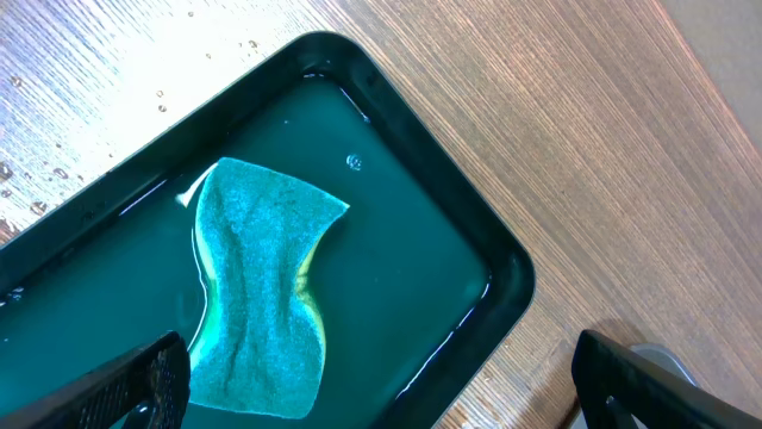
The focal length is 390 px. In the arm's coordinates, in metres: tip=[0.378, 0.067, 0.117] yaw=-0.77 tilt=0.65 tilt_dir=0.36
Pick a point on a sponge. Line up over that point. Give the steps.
Sponge: pixel (263, 286)
Going straight down, the gripper lands at: (316, 308)
Offset right in the picture ~ -0.025 m
Offset up in the picture ~ 0.010 m
Picture right, in the arm's axes = (cos(yaw), sin(yaw)) = (cos(-0.77), sin(-0.77)) = (0.718, -0.696)
Picture up, in the arm's axes = (-sin(yaw), cos(yaw)) = (0.696, 0.718)
Move = offset right * picture right + offset up * picture up = -0.025 * (0.718, -0.696) + 0.010 * (0.696, 0.718) = (-0.011, 0.025) m
Target = tip + move = (0.378, 0.067) + (-0.011, 0.025) = (0.367, 0.092) m
Length of the move = sqrt((-0.011)**2 + 0.025**2) = 0.027 m
Already lined up (within 0.02 m)? 0.027 >= 0.02, so no
